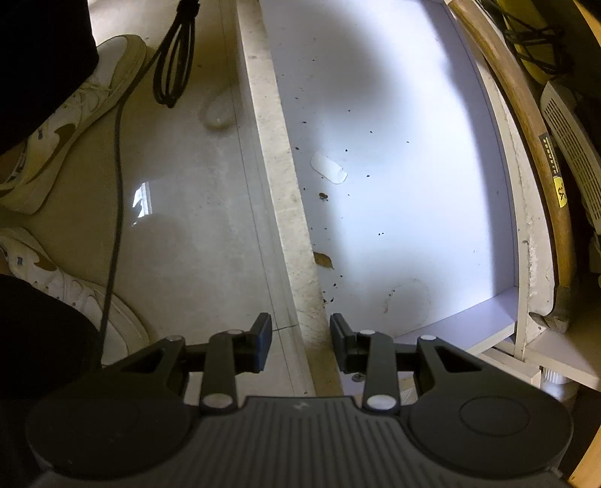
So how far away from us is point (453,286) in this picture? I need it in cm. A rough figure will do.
34 cm.

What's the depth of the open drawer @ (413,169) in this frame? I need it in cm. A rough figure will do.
32 cm.

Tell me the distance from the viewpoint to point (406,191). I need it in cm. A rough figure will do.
32 cm.

